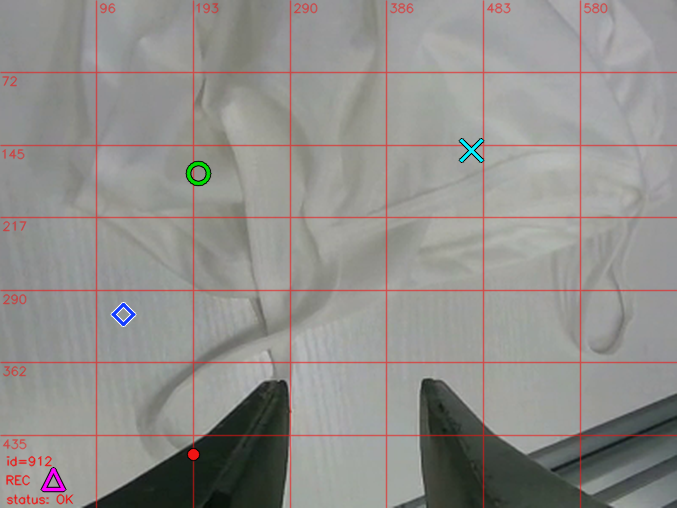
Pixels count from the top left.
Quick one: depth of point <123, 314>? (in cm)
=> 24.4 cm
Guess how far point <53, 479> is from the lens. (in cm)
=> 23.3 cm
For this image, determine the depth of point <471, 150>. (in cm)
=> 28.8 cm
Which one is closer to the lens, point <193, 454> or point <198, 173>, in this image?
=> Point <193, 454>
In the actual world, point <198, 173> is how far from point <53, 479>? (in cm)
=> 12.1 cm
